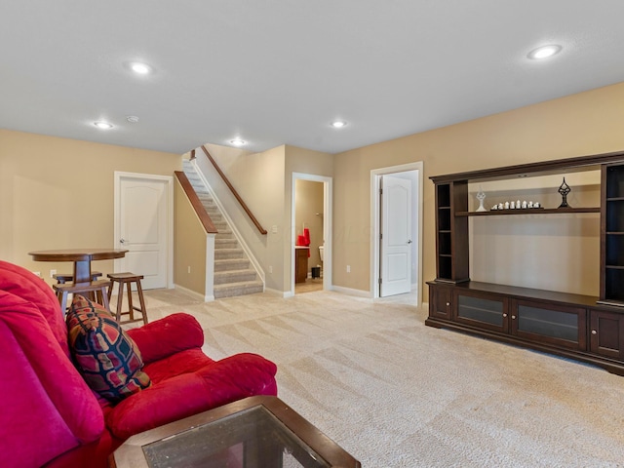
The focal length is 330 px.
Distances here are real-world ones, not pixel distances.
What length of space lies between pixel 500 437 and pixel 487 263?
2490mm

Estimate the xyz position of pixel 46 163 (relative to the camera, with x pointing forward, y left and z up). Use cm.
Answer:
(491, 393, 104)

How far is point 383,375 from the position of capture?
2.60 meters

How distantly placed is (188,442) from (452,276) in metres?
3.50

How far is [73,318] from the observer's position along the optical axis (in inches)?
51.3

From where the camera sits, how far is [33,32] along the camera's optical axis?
7.66 feet

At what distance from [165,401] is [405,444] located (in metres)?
1.34

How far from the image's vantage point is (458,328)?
362cm

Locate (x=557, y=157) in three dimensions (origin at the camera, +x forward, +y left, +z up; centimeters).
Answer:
(343, -253, 79)

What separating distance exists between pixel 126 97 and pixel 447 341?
418cm

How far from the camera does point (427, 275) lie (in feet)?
15.0

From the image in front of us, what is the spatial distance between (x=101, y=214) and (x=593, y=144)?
257 inches

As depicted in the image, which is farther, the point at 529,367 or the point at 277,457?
the point at 529,367

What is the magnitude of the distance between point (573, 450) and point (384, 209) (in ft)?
12.9

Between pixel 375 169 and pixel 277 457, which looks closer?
pixel 277 457

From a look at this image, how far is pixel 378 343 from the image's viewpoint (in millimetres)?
3303

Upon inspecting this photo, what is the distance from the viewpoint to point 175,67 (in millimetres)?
2840

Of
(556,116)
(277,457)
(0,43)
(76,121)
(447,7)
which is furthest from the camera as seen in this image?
(76,121)

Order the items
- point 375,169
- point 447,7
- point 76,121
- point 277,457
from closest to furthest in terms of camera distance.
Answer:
1. point 277,457
2. point 447,7
3. point 76,121
4. point 375,169

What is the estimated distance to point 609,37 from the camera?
7.79ft

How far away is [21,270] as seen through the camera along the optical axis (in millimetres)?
1327

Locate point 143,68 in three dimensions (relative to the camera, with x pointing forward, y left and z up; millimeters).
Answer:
(2852, 1444, 1418)

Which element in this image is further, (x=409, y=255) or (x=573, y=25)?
(x=409, y=255)
